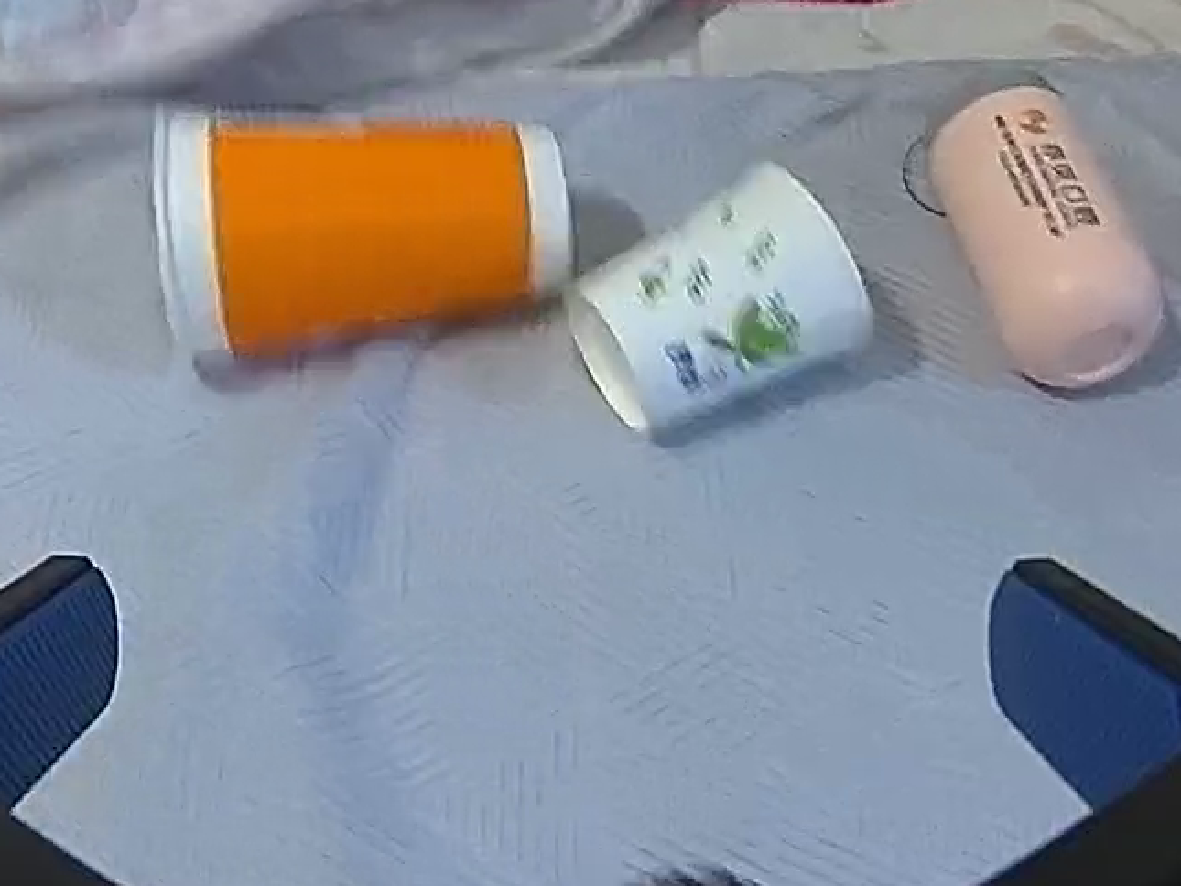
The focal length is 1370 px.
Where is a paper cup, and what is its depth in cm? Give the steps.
Position in the image: (751, 290)
Opposite edges: (600, 388), (840, 238)
Size in the image = √((840 - 600)² + (388 - 238)²) = 283 px
Physical size ≈ 9.3 cm
Depth = focal length · physical size / size in the image = 1370 · 9.3 / 283 = 45.0 cm
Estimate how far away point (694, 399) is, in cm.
43.0
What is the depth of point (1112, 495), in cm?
43.0
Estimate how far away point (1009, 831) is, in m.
0.354
